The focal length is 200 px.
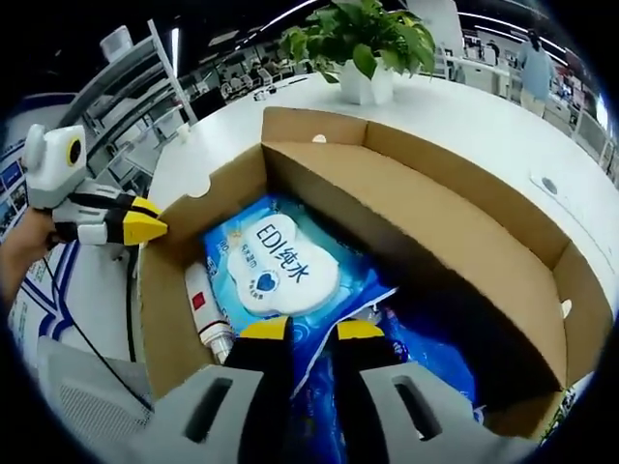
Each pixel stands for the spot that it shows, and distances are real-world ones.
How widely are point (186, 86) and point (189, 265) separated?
272.46 inches

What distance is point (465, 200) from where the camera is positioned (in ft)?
0.531

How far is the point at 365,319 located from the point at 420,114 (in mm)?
439

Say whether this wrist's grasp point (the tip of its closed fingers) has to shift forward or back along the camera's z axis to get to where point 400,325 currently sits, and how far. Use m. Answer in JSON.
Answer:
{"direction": "back", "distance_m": 0.034}

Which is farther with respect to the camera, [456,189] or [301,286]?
[456,189]

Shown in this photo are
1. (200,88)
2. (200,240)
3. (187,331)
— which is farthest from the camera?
(200,88)

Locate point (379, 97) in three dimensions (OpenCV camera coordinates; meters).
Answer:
(0.173, -0.332, 0.416)

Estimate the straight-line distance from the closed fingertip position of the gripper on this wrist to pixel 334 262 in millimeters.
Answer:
34

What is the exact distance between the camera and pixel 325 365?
0.098m

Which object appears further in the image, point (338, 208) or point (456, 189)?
point (456, 189)

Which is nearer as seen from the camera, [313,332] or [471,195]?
[313,332]

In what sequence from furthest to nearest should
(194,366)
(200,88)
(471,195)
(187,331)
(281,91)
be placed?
(200,88) → (281,91) → (471,195) → (187,331) → (194,366)

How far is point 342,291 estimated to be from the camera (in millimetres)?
122

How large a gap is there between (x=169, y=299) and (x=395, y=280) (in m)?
0.173

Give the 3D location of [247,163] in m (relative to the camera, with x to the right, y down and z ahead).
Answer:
(-0.063, -0.064, 0.189)

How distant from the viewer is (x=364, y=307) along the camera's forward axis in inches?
4.10

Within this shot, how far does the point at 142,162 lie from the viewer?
2.160 ft

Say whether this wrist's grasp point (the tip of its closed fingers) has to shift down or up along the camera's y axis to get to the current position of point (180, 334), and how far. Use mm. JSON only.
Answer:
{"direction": "down", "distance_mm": 26}

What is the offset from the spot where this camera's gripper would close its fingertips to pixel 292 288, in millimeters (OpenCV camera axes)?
(-23, -16, 3)

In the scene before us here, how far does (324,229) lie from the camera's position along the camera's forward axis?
157 millimetres

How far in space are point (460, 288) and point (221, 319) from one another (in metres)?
0.164

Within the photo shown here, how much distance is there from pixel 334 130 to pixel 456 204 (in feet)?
0.544

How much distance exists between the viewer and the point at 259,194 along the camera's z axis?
21.6 cm

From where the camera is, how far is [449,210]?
0.397 feet

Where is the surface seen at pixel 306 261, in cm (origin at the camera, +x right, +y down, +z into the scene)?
(-0.3, 2.3, 14.4)

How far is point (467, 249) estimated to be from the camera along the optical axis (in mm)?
78

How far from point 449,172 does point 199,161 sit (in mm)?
570
